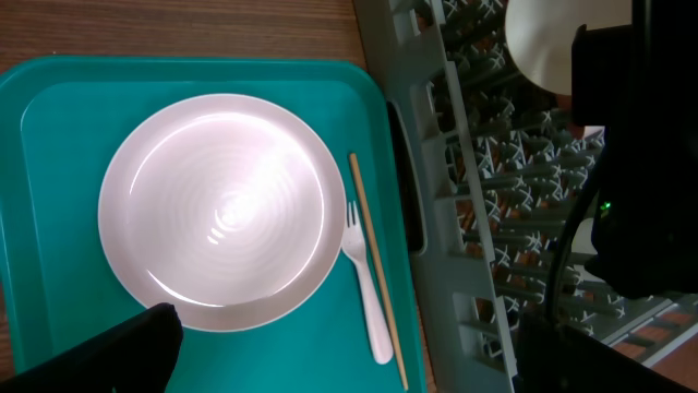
The fingertips would draw even with the wooden stick after a forward move of 25.0cm.
The Euclidean distance from the gripper fingertips to the white plate at x=224, y=203 is 22.2cm.
The separation between the fingertips and the white fork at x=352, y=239 measures 23.5cm.
